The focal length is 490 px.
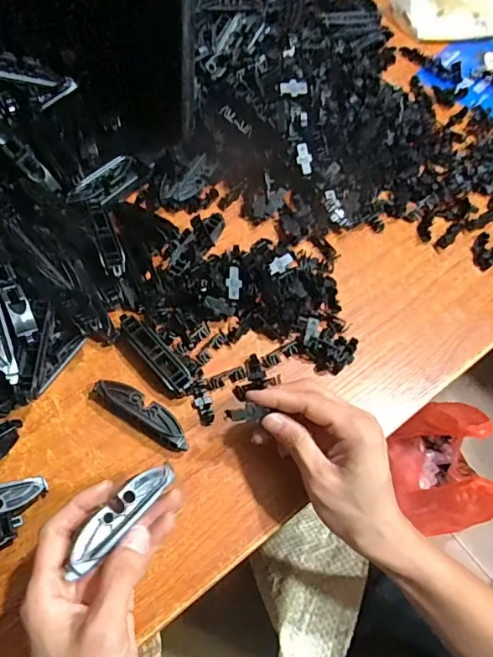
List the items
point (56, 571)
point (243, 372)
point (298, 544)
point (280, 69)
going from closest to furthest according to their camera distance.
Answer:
point (56, 571), point (243, 372), point (298, 544), point (280, 69)

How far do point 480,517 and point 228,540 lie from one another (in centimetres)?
61.9

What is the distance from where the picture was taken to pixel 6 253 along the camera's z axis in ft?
1.191

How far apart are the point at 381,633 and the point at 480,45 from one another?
2.141ft

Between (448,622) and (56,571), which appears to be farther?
(448,622)

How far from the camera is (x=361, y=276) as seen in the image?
1.474 ft

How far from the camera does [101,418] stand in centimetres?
35.9

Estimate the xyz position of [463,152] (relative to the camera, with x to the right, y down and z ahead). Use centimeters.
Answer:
(21.6, -17.7, 52.2)

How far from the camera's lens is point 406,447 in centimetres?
91.9

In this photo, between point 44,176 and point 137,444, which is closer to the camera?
point 137,444

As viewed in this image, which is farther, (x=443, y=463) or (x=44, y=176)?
(x=443, y=463)

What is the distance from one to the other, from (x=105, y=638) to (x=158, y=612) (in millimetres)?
84

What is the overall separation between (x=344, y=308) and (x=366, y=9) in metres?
0.424

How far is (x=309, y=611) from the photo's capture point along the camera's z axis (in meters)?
0.380

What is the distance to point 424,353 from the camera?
16.45 inches

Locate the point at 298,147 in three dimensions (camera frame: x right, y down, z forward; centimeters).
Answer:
(4.5, -16.3, 45.4)

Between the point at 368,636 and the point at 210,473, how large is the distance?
0.603 ft

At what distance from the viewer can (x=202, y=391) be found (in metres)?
0.376

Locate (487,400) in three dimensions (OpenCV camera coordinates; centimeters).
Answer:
(48.6, 14.7, 104.6)

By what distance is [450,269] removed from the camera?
46.1 centimetres

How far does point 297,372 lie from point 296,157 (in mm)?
200

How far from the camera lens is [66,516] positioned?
0.272 meters

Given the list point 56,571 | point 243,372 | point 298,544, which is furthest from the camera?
point 298,544
